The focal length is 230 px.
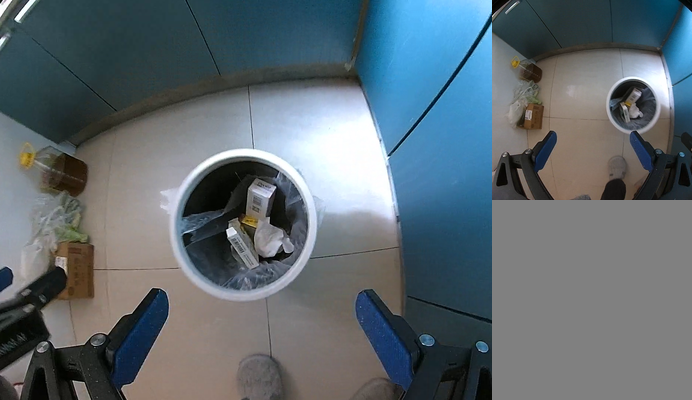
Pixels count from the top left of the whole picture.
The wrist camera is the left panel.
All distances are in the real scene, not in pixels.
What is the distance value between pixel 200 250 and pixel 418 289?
1.493ft

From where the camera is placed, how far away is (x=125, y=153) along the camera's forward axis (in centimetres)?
75.5

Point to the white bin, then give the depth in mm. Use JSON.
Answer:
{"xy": [242, 294], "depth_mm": 336}

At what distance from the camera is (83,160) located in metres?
0.821

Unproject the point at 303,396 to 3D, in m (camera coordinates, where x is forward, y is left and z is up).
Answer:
(0.460, -0.155, -0.551)

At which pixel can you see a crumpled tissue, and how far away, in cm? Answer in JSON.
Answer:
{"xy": [269, 241], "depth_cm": 45.5}

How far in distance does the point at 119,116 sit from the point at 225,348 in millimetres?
887

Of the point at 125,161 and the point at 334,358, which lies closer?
the point at 334,358

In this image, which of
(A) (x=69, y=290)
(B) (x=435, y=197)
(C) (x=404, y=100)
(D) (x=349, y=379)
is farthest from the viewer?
(A) (x=69, y=290)

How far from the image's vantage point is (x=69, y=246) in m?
0.603

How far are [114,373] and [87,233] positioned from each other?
882 mm

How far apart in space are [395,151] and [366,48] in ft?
0.976

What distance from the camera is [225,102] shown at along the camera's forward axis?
2.302 ft

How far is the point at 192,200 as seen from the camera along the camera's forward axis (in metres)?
0.390

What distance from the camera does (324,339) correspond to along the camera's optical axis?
0.492 m

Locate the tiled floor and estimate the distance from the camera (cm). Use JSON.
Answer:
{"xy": [323, 130], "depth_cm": 61.2}

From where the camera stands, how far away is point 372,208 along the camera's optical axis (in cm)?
53.9

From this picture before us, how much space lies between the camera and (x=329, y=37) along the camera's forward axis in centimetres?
47.5

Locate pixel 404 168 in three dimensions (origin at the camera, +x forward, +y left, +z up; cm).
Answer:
(40.5, -33.9, 7.9)

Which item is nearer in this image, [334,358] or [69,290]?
[334,358]
